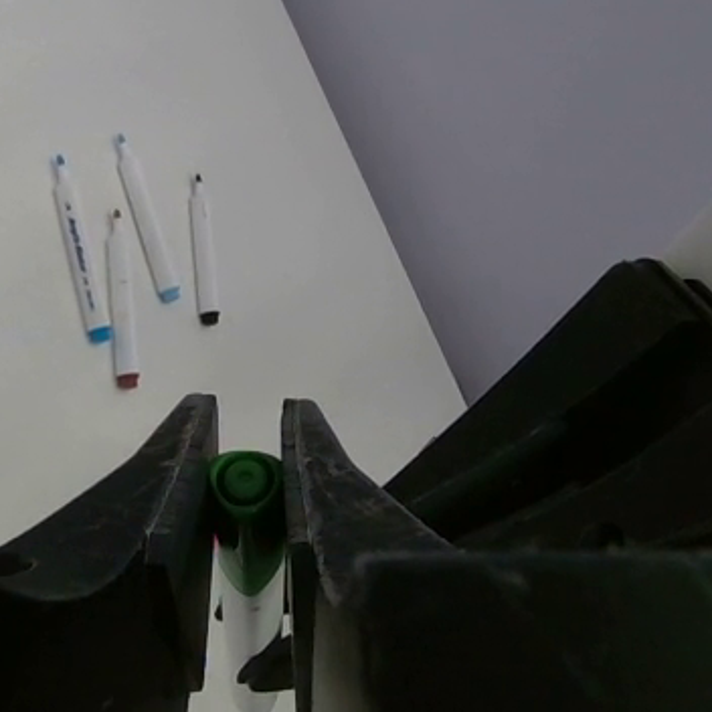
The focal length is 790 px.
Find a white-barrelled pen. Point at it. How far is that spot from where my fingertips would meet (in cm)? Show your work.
Where the fingertips would meet: pixel (249, 409), depth ~ 14.9 cm
White-barrelled pen: pixel (134, 179), depth ~ 49.9 cm
Ahead = object depth - fingertip depth = 49.9 - 14.9 = 35.0 cm
Right of the fingertips ~ -8.6 cm
Down from the fingertips ~ -10.7 cm
Distance = sqrt(ahead**2 + right**2 + down**2) = sqrt(35.0**2 + (-8.6)**2 + (-10.7)**2) = 37.6 cm
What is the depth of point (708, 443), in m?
0.158
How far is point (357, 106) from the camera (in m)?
0.792
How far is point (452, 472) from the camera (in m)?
0.179
